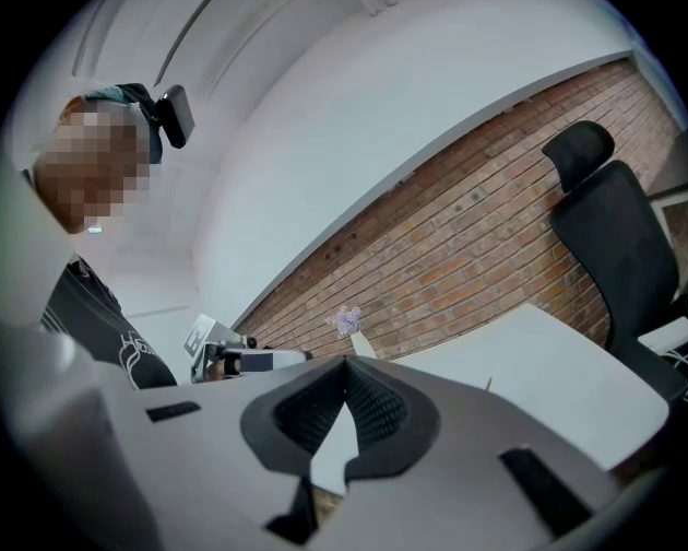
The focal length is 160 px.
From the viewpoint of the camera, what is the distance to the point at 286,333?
122.0 cm

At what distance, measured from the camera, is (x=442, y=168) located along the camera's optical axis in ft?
1.916

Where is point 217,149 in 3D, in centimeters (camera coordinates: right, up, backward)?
(-142.5, 143.0, -131.7)

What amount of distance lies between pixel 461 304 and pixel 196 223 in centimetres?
330.9

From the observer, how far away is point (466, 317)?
1.913 feet

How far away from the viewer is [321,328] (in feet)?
3.333

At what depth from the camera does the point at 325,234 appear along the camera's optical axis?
2.656 ft

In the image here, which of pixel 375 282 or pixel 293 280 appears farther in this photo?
pixel 293 280

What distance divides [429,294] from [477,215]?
386 mm

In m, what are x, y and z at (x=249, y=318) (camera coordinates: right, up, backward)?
(-0.980, -0.447, -1.545)

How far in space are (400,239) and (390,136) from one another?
1.486 ft

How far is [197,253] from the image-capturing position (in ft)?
7.275

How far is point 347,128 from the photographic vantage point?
0.645m

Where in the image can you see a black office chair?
[617, 242]

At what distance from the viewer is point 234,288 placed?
4.517 ft

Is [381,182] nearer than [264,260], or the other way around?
[381,182]

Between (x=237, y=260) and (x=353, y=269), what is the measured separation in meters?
1.072

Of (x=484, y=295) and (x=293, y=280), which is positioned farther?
(x=293, y=280)
